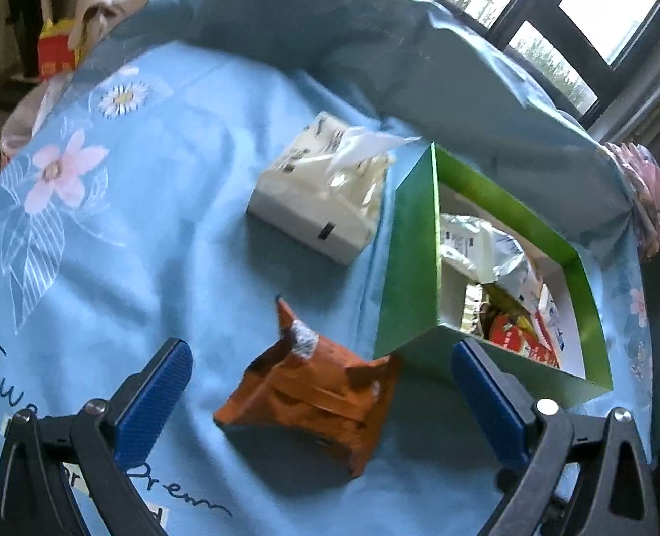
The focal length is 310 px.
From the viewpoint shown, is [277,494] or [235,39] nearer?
[277,494]

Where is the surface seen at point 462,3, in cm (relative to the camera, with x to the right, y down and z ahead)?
(52.0, -100.8, 77.8)

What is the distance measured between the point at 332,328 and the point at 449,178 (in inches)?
7.99

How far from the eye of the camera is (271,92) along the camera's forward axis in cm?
32.5

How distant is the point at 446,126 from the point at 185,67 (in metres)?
0.409

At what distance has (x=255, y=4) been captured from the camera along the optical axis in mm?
348

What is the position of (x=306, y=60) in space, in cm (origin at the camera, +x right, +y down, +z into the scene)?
(-3.5, -30.9, 38.8)

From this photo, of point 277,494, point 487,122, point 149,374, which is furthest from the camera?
point 487,122

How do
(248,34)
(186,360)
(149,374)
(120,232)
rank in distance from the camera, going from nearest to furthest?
(149,374), (186,360), (120,232), (248,34)

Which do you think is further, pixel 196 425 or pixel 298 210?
pixel 298 210

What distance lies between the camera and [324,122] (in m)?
0.253

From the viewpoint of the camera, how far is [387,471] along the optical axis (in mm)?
168

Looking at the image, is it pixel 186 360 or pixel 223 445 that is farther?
pixel 223 445

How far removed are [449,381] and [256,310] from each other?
0.155m

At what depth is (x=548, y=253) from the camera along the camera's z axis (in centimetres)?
33.8

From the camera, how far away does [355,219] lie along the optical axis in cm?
20.7

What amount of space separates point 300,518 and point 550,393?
23.6 cm

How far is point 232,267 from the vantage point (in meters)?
0.200

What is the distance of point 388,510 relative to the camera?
0.494 feet

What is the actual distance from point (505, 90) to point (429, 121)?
0.167 m

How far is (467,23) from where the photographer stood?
83.0cm

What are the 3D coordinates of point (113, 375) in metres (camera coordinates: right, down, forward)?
(-0.118, 0.061, 0.132)

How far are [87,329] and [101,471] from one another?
13.3 cm
